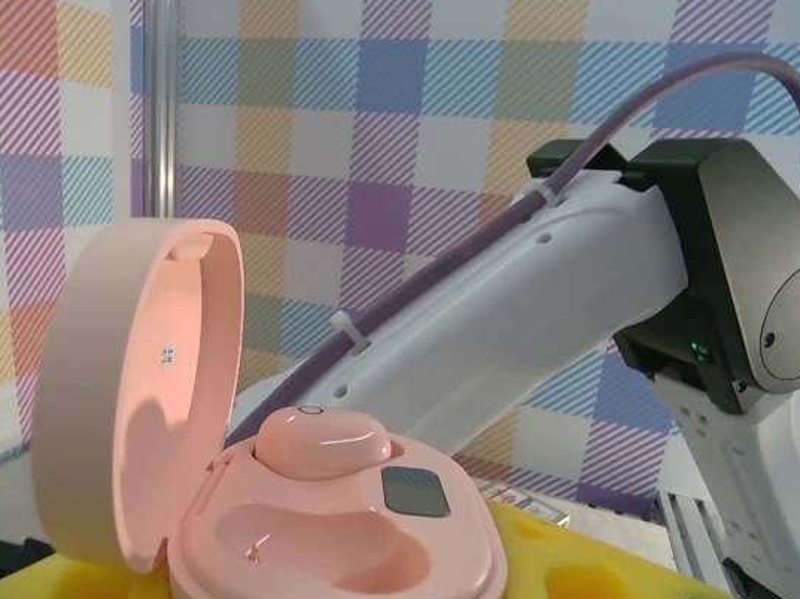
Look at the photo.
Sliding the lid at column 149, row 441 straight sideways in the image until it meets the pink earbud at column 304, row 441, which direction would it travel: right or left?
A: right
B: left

A

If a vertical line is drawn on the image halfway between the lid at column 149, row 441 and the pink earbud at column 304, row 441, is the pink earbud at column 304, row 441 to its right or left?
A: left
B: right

B

